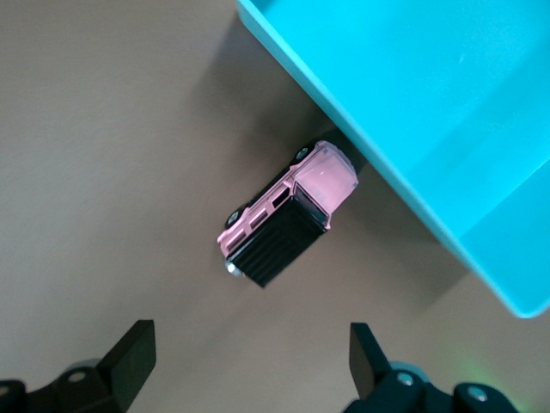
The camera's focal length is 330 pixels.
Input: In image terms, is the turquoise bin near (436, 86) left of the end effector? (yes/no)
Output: no
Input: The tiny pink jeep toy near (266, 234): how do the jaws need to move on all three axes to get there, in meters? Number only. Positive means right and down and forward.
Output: 0.004, -0.029, 0.093
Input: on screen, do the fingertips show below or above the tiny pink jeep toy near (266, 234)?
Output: below
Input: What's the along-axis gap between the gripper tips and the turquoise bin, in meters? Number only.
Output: 0.145
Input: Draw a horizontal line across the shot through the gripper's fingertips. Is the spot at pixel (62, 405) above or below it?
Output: below
